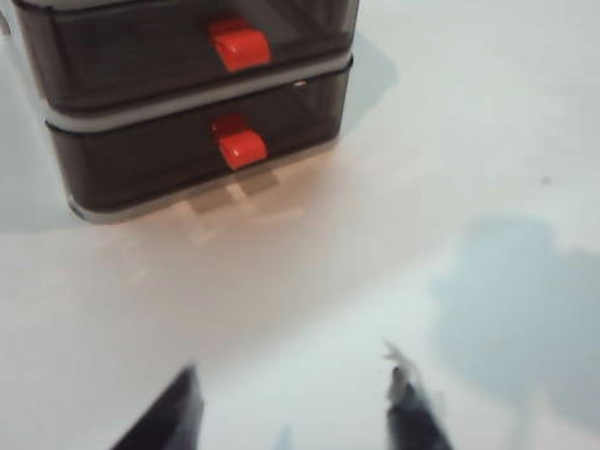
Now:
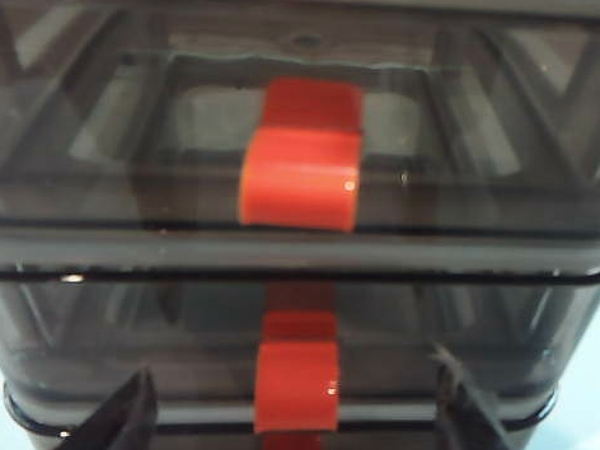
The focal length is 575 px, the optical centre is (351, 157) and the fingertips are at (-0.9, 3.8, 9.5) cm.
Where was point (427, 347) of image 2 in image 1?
[284, 42]
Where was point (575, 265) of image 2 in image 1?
out of view
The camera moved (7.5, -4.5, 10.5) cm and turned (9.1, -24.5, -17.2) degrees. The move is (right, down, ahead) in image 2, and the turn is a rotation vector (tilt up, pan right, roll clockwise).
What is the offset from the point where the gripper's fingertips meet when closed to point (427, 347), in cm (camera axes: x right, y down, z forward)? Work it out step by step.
Same point in image 1: (284, 42)
Lens distortion: small
Without the rotation = (284, 42) rotated by (-9.1, 24.5, 17.2) degrees = (557, 154)
Parallax in y = 154 - 347 = -193 px
Pixels from centre = 154 - 157 = -3 px
Depth = (focal length × move down - pixels from centre × move ahead) / parallax = (575 × (-4.5) - (-3) × 10.5) / (-193) = (-2587.5 - (-31.5)) / (-193) = -2556 / (-193) = 13.2 cm
Right of the camera = (x - centre x) × depth / focal length = (427 - 351) × 13.2 / 575 = 1.7 cm
Down from the camera = (y - centre y) × depth / focal length = (347 - 157) × 13.2 / 575 = 4.4 cm
From the fingertips = (right, down, depth) - fingertips = (1.7, 4.4, 13.2) - (-0.9, 3.8, 9.5) = (2.6, 0.6, 3.7) cm
Between the fingers? no
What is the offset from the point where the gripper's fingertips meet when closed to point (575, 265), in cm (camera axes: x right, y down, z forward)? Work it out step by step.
Same point in image 1: out of view, so can't triangulate
Depth by eye ≈ 11.5 cm
Right of the camera = (x - centre x) × depth / focal length = (575 - 351) × 11.5 / 575 = 4.5 cm
Down from the camera = (y - centre y) × depth / focal length = (265 - 157) × 11.5 / 575 = 2.2 cm
From the fingertips = (right, down, depth) - fingertips = (4.5, 2.2, 11.5) - (-0.9, 3.8, 9.5) = (5.4, -1.6, 2.0) cm
Between the fingers? no
